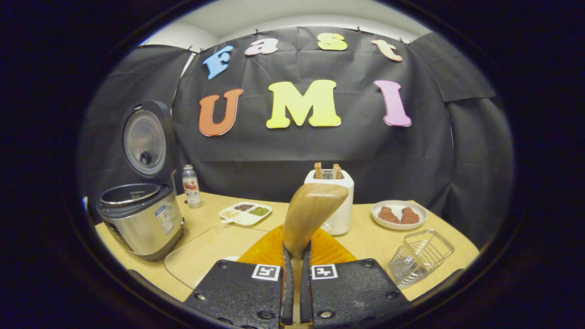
The front-to-back separation from the surface at (348, 240) back to the surface at (239, 141) is 391 millimeters.
The estimated depth of the surface at (262, 226) from the camera is 412 millimeters.
Along the camera's viewing axis, the surface at (240, 132) is 719 millimeters out.
Measured in 3D, the distance from the surface at (401, 159) to the surface at (187, 209) is 1031 millimeters.
Of the surface at (401, 159) and the surface at (187, 209), the more distant from the viewpoint is the surface at (401, 159).
